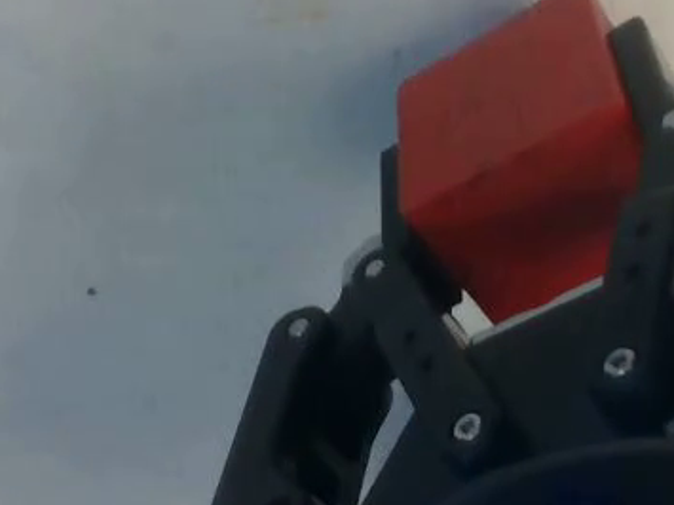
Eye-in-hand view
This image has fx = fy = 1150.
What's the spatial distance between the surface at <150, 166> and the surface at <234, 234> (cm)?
That's roughly 3 cm.
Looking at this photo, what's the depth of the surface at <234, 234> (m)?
Estimated at 0.34 m.
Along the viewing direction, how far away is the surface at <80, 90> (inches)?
Roughly 12 in from the viewpoint.
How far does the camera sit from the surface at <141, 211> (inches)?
13 in or so.
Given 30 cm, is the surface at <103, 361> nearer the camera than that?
nope
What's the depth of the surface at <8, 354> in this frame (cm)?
It's 38 cm away.
